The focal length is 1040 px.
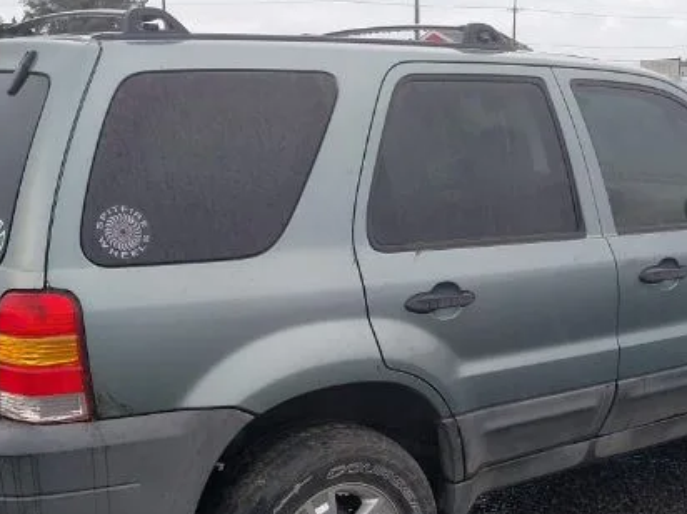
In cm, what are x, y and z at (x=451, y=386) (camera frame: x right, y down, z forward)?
(33, 40, 317)

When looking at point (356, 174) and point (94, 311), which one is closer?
point (94, 311)

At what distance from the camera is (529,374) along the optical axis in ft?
11.1

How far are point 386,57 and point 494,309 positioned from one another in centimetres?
85

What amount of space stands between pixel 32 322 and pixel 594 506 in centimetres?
268

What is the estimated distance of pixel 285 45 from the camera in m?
3.14

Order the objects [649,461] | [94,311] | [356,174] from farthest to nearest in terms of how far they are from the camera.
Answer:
[649,461], [356,174], [94,311]

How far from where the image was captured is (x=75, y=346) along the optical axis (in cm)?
261

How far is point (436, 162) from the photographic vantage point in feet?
10.8

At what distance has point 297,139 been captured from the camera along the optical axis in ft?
10.0

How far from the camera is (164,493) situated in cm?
273

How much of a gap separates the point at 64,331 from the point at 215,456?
1.70 feet

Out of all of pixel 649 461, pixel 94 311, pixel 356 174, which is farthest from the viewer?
pixel 649 461

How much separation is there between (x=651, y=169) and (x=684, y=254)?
34 cm

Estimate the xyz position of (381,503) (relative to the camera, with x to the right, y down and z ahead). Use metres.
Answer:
(0.11, 0.73, 3.07)

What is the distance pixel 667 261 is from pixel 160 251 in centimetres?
189

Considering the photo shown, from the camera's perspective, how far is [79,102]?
2760 mm

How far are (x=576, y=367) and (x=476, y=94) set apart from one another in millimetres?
971

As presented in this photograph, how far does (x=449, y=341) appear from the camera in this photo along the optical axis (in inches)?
125

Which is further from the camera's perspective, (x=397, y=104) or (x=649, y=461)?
(x=649, y=461)

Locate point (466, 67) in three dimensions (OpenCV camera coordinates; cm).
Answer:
(40, -61, 345)

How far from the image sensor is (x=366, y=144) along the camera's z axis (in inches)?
124

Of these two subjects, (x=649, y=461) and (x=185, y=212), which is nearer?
(x=185, y=212)
